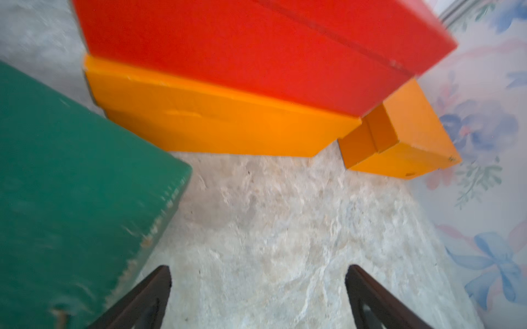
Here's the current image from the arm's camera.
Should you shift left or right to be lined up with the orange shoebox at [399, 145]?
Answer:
Right
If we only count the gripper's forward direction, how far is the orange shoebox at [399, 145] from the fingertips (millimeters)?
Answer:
255 mm
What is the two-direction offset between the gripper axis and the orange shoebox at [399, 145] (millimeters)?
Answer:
256 mm right, 30 mm down
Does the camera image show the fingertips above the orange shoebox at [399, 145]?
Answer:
No
